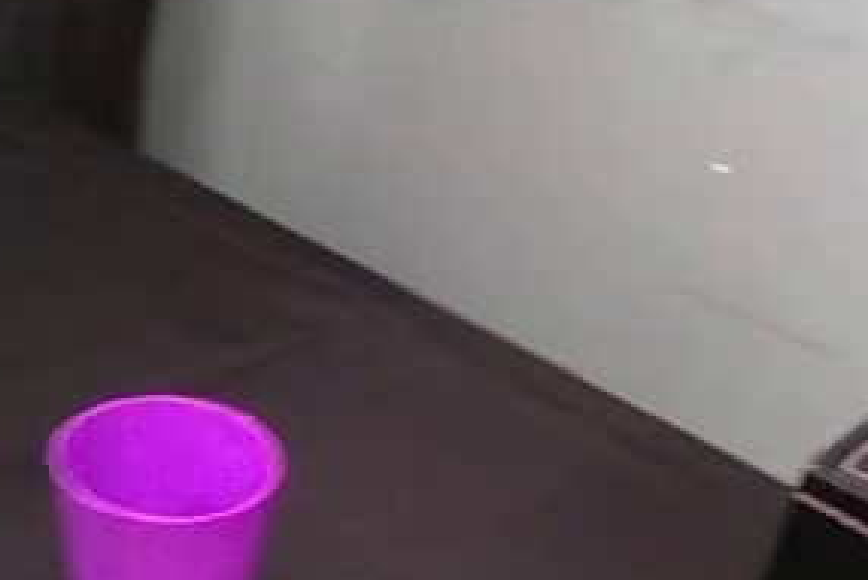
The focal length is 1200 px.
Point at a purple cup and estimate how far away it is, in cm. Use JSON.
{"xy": [162, 481], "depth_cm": 37.4}
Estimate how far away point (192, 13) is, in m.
1.09
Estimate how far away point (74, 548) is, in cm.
33.5
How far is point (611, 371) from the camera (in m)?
0.89
